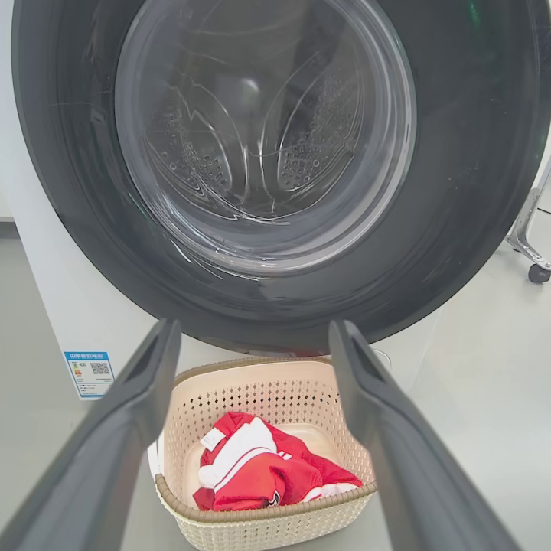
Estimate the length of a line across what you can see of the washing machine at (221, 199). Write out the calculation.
Actual size ≈ 53.3 cm
Opposite edges: (9, 199), (523, 199)
Size in the image = 523 − 9 = 514 px
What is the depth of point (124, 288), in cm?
46.8
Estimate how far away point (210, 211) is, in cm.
49.9
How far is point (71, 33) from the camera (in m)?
0.352
